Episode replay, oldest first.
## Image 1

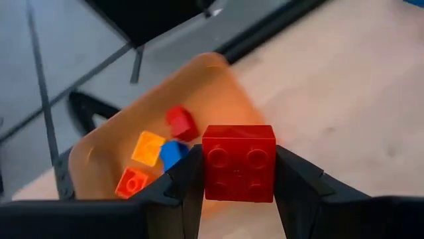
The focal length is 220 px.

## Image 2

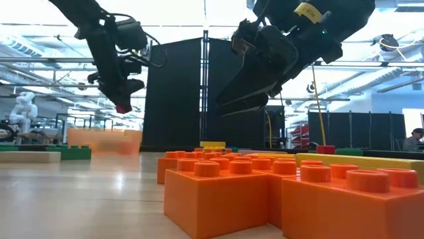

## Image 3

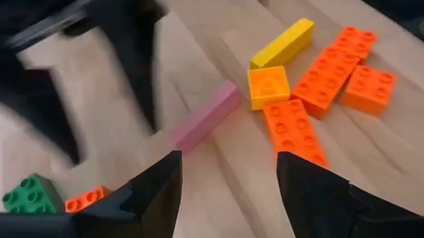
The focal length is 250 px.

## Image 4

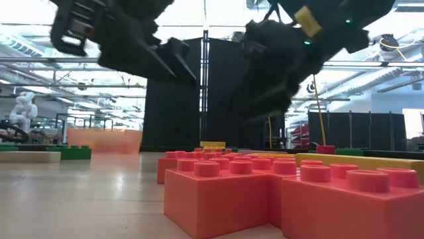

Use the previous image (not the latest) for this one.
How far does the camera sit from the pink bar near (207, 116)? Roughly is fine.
8 in
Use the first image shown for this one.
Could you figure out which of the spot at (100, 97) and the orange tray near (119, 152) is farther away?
the spot at (100, 97)
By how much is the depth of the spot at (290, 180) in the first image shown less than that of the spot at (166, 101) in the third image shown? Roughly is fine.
7 in
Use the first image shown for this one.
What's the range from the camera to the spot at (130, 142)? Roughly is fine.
10 in
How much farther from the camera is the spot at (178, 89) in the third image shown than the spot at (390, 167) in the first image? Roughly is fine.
3 in
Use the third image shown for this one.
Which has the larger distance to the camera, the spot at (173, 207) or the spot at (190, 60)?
the spot at (190, 60)
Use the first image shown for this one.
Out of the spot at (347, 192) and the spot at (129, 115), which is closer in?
the spot at (347, 192)
